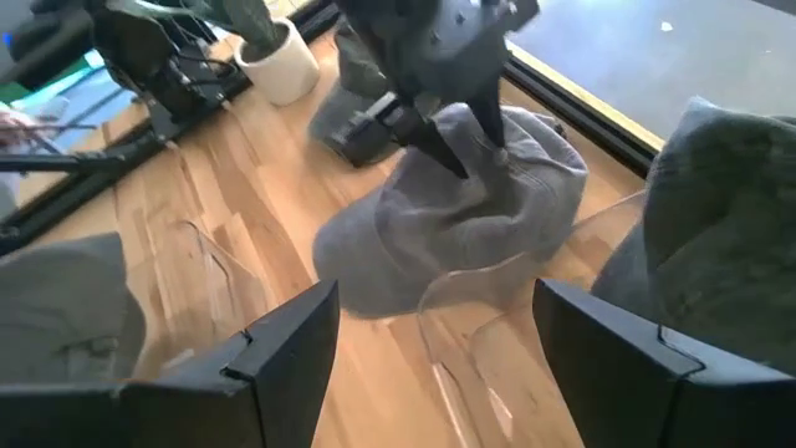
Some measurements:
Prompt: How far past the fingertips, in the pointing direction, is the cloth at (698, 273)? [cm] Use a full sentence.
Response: Depth-wise, along the approach, the cloth at (698, 273) lies in front of the fingers by 9.1 cm.

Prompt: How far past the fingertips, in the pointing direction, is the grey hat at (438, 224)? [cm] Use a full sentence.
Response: Depth-wise, along the approach, the grey hat at (438, 224) lies in front of the fingers by 23.4 cm.

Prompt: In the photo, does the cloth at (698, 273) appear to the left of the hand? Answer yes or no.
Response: no

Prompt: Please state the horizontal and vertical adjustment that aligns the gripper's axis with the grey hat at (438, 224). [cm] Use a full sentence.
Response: Aligning the claw with the grey hat at (438, 224) in the gripper frame takes 1.9 cm right and 6.7 cm down.

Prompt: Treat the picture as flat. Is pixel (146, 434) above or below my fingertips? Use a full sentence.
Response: Pixel (146, 434) appears below the fingertips in the picture.

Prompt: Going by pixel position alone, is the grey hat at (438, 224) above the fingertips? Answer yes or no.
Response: Yes.

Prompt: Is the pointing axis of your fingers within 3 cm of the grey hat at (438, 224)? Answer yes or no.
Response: no

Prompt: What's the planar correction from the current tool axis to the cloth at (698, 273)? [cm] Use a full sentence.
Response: The sideways and vertical offset from the gripper's axis to the cloth at (698, 273) is 14.3 cm right and 4.1 cm down.

